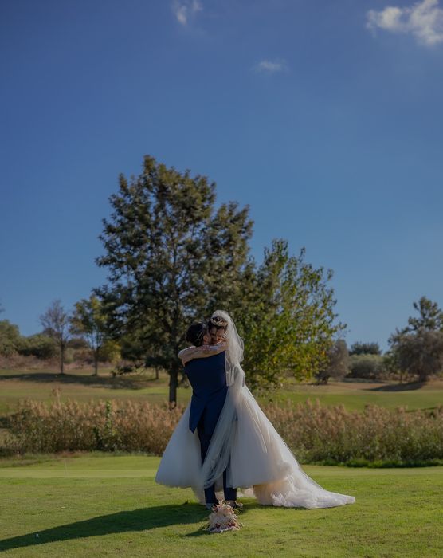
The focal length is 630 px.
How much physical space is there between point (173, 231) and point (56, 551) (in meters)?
25.5

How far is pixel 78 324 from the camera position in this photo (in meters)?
58.2

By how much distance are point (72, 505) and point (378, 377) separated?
6370cm

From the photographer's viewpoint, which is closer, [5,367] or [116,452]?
[116,452]

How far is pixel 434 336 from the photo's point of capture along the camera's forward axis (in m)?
56.0

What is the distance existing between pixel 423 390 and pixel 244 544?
154ft

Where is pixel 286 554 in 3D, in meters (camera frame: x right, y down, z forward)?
(0.56, 2.36, 5.36)

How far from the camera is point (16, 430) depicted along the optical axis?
20.4 m

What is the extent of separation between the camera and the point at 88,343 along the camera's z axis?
61188mm

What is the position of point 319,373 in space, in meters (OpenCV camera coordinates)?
(9.42, 9.04, 59.94)

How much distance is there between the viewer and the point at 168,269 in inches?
1169

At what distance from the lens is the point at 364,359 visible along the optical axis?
71.2 meters

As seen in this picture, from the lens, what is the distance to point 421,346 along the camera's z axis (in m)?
56.0

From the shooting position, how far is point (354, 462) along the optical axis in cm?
1597

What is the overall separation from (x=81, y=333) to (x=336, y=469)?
47.9 metres

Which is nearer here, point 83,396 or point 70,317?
point 83,396

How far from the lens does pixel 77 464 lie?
1689 cm

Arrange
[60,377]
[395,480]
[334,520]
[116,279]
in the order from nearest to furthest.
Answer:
[334,520], [395,480], [116,279], [60,377]

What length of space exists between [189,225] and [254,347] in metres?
6.84

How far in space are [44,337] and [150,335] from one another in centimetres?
3683

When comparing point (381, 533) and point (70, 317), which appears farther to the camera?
point (70, 317)

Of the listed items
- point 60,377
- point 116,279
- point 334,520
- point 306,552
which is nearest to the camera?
point 306,552

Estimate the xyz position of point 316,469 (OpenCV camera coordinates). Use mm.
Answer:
(2120, 4250, 13945)
